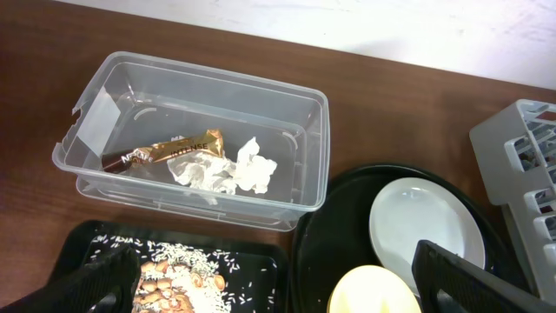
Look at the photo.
In 3D, how far are the fingertips from the shallow black tray near (257, 256), in inches?
12.5 inches
Horizontal alignment with the pale plate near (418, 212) requires moving which way, left or right?
right
What left-right shift would put the TCP in line with the gold-brown wrapper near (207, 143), in inches?
left 4.0 inches
With 27 inches more along my pointing direction, would I still be short of the pale plate? Yes or no?
no
What's the remaining forward stroke to the gold-brown wrapper, in inches?
11.9 inches
